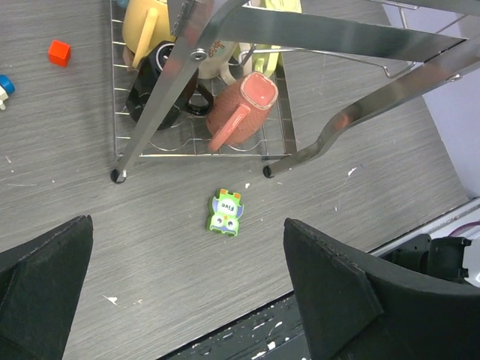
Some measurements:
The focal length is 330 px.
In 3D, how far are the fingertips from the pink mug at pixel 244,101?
Close to 11.9 inches.
